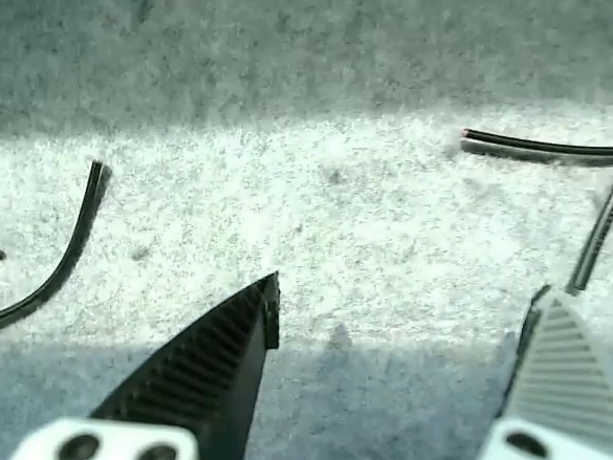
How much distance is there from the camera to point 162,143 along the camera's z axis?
7.40 inches

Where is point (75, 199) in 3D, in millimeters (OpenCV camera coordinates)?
(-94, -12, 193)

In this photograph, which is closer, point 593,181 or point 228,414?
point 228,414

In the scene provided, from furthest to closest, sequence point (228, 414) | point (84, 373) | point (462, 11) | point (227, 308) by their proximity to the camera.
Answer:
point (84, 373), point (462, 11), point (227, 308), point (228, 414)

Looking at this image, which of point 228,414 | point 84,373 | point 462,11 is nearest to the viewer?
point 228,414

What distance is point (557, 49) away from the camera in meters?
0.174

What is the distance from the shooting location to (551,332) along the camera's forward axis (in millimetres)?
102

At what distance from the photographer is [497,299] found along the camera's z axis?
0.596ft

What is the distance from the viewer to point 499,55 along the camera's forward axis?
0.578 feet

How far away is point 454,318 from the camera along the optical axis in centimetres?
18.3

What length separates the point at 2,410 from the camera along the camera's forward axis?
0.661ft

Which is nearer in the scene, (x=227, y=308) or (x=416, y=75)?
(x=227, y=308)

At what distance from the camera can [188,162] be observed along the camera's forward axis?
0.188m

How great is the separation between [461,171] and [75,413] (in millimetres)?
185

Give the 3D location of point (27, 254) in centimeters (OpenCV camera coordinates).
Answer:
(-11.5, 1.0, 19.6)

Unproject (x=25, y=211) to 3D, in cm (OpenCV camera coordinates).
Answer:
(-11.5, -0.8, 19.5)

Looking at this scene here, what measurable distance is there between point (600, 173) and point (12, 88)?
23.2cm

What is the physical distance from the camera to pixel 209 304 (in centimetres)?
19.1

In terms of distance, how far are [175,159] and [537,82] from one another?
0.141m

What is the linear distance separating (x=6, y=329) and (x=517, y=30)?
0.235m

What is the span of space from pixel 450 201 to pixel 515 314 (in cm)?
4.9

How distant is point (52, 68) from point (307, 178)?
11.2 cm

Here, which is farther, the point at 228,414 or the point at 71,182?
the point at 71,182
